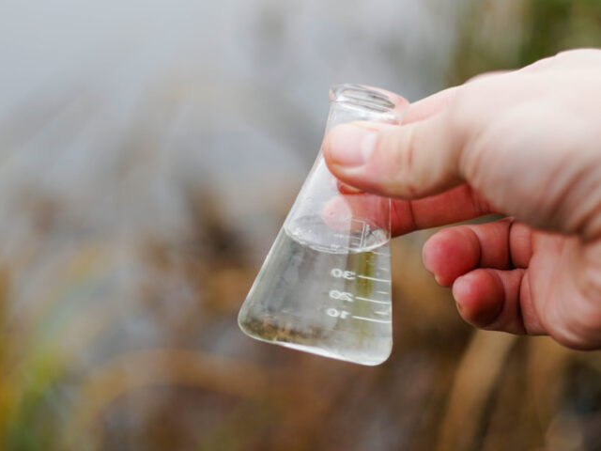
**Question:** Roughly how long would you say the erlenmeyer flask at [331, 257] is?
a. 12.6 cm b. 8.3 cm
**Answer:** b

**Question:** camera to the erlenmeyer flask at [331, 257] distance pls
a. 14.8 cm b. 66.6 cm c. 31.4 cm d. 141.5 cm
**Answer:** c

